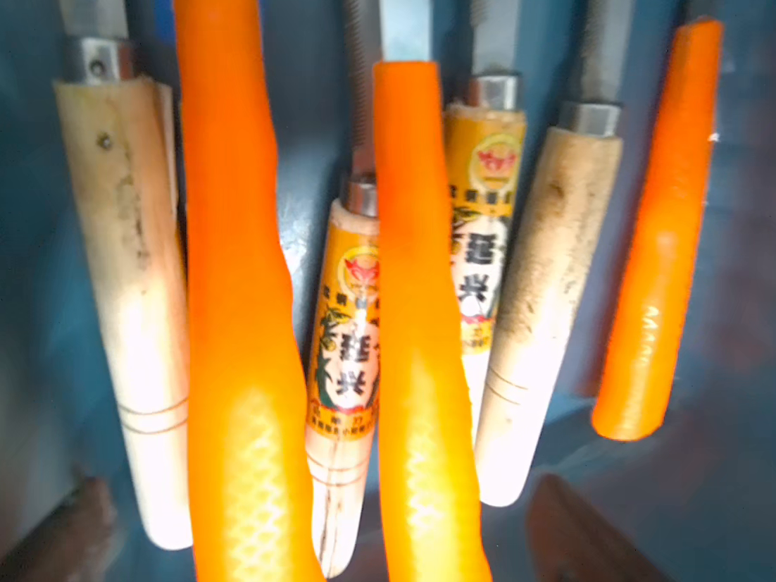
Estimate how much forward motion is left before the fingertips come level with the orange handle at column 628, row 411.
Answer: Still 7.3 centimetres.
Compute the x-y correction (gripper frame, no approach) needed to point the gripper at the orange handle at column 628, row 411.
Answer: It's 12.1 centimetres to the right and 5.6 centimetres down in the gripper's frame.
